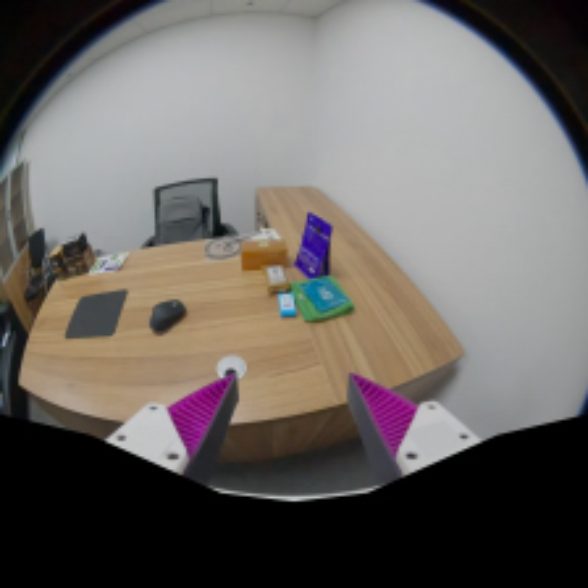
[request] teleop here, will the teal book fit between the pads at 60 millimeters open?
[reply] No
[request] From the camera's point of view, which is nearer: the wooden desk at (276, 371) or the purple box at (316, 245)? Reply in plain English.
[reply] The wooden desk.
[request] Pick the farther one: the office chair or the teal book. Reply in plain English.
[reply] The office chair is farther.
[request] At what distance from the camera does the cardboard box at (261, 255) appear? Reply in plain English.
[reply] That's 739 millimeters.
